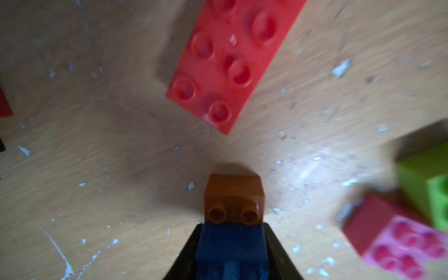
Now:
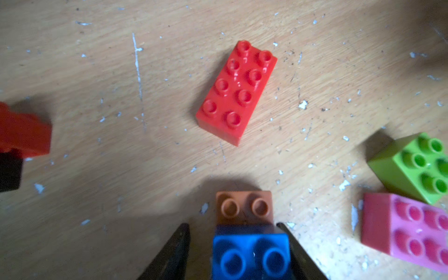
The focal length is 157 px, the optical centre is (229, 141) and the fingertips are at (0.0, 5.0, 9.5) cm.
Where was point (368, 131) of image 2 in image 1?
[421, 122]
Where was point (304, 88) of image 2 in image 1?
[355, 35]
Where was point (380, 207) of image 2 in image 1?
[377, 218]
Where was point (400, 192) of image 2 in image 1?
[412, 206]
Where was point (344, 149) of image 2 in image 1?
[371, 142]
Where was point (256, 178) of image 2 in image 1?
[248, 164]
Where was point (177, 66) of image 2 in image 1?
out of view
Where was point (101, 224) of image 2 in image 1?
[96, 188]
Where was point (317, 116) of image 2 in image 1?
[355, 91]
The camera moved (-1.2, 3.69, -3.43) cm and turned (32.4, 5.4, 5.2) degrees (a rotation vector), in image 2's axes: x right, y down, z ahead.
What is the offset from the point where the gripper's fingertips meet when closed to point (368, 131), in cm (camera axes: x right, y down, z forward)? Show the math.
Same point in image 1: (421, 122)
Lens distortion: small
With the camera's turn undone = (421, 122) rotated by (-32.4, -5.4, -5.2) degrees = (400, 196)
Parallax in y = 196 - 131 = 65 px
Pixels from centre = 196 - 141 = 55 px
Depth = (focal length * move down - pixels from centre * move ahead) / parallax = (157 * 3.69 - 55 * (-3.43)) / 65 = (579.33 - (-188.65)) / 65 = 767.98 / 65 = 11.8 cm
Right of the camera = (x - centre x) * depth / focal length = (368 - 229) * 11.8 / 157 = 10.4 cm
Down from the camera = (y - centre y) * depth / focal length = (131 - 141) * 11.8 / 157 = -0.8 cm
From the fingertips = (right, down, depth) - fingertips = (10.4, -0.8, 11.8) - (0.0, 5.0, 9.5) = (10.4, -5.8, 2.3) cm
If I closed now, would that point be between the fingertips? no
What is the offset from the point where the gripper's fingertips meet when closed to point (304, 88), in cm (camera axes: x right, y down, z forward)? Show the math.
Same point in image 1: (355, 35)
Lens distortion: small
With the camera's turn undone = (355, 35) rotated by (-32.4, -5.4, -5.2) degrees = (309, 132)
Parallax in y = 132 - 88 = 44 px
Pixels from centre = 132 - 141 = -9 px
Depth = (focal length * move down - pixels from centre * move ahead) / parallax = (157 * 3.69 - (-9) * (-3.43)) / 44 = (579.33 - 30.87) / 44 = 548.46 / 44 = 12.5 cm
Right of the camera: about 6.0 cm
Down from the camera: about -3.9 cm
From the fingertips = (right, down, depth) - fingertips = (6.0, -3.9, 12.5) - (0.0, 5.0, 9.5) = (6.0, -8.9, 3.0) cm
If I closed now, would that point be between the fingertips? no
